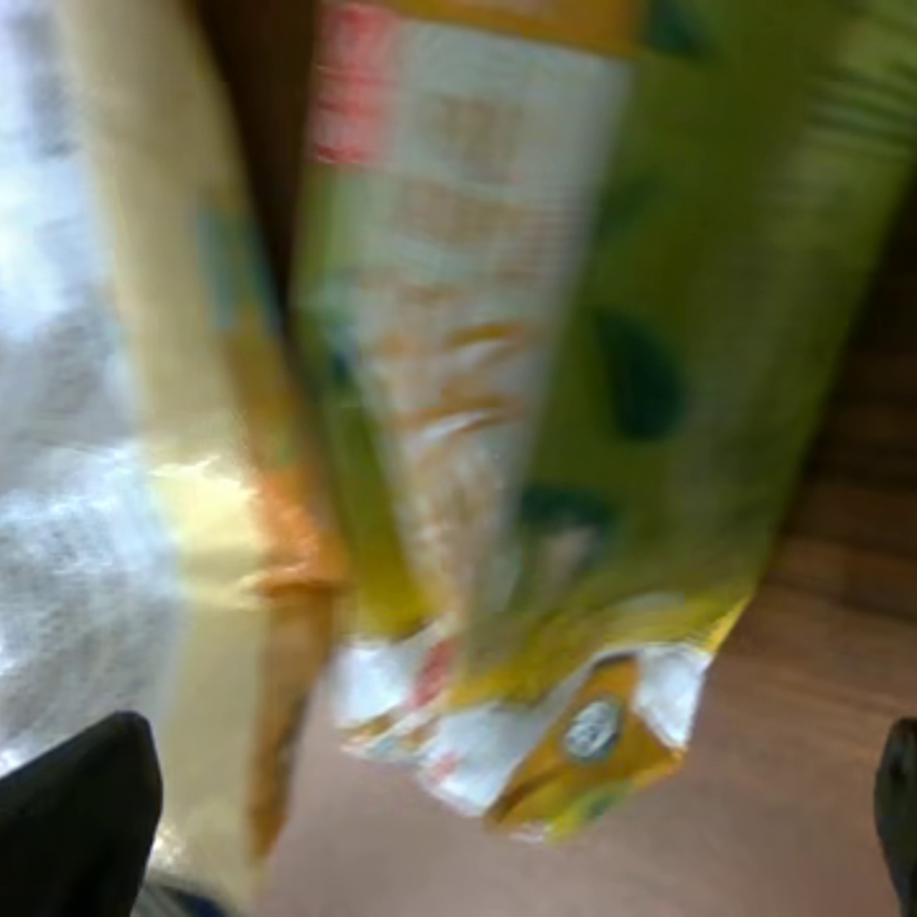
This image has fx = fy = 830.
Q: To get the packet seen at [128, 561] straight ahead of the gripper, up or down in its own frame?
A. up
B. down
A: B.
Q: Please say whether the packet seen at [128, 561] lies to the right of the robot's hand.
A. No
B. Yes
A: A.
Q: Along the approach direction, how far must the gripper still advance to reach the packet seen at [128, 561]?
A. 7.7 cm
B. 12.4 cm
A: A.
